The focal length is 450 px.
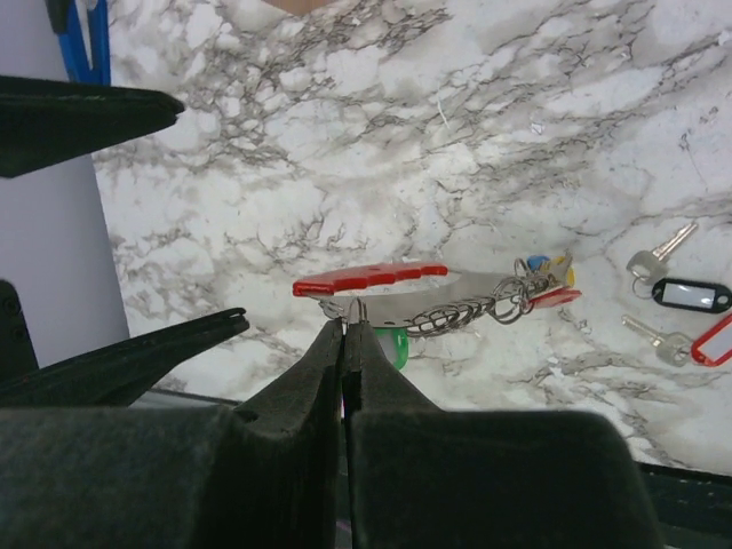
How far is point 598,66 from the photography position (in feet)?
1.055

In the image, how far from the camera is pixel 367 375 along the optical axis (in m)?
0.096

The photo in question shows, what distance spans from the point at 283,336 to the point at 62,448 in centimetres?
50.4

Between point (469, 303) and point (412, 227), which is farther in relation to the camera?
point (412, 227)

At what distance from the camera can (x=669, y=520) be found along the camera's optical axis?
35.9 cm

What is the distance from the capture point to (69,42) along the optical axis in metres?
0.539

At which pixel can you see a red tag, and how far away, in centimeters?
[715, 341], 31.7 centimeters

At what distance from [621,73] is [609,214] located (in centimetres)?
9.9

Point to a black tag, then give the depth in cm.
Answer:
[692,295], 31.9 cm

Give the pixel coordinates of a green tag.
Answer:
(396, 347)

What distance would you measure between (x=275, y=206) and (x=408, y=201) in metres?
0.160

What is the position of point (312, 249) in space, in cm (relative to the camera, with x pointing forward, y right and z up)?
(48.0, -5.9, 2.8)

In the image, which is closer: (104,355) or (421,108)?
(104,355)

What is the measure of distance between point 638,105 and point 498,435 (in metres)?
0.360

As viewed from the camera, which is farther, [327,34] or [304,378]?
[327,34]

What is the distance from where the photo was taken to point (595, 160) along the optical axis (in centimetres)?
33.5

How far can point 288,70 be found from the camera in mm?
451

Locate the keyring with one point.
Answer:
(372, 277)

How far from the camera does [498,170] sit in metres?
0.371

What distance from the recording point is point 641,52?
308 mm

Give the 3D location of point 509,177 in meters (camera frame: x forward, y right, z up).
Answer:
(0.368, 0.116, 0.081)
